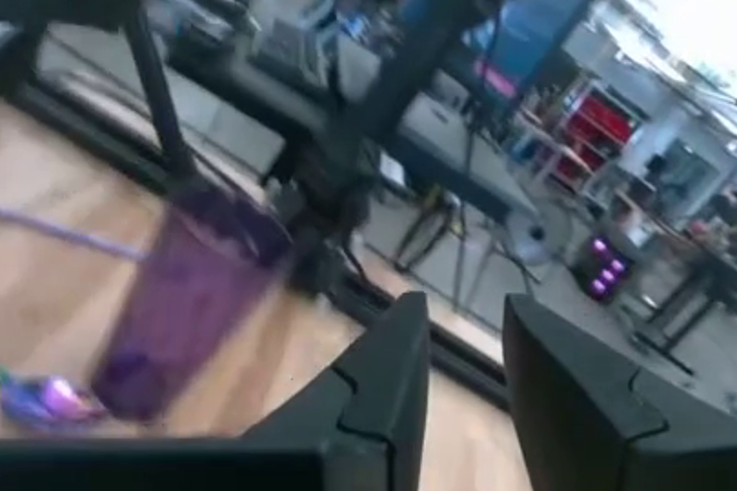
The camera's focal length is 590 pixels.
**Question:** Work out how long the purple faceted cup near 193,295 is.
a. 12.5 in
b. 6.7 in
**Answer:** b. 6.7 in

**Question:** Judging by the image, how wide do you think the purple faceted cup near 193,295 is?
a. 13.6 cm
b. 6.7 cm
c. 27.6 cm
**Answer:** b. 6.7 cm

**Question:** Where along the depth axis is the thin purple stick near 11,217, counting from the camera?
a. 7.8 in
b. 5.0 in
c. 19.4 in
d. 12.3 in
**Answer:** c. 19.4 in

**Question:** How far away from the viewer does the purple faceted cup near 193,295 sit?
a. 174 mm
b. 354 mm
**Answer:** b. 354 mm

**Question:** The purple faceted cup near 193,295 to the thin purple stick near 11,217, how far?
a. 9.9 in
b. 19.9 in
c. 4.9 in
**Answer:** a. 9.9 in

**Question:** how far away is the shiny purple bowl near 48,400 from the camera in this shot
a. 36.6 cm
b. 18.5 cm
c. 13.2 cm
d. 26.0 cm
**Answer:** a. 36.6 cm

